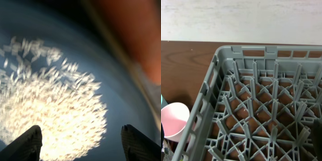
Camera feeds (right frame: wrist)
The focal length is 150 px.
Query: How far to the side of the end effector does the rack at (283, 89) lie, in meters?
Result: right: 0.120 meters
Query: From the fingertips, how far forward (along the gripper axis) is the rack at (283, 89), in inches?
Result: 10.5 inches
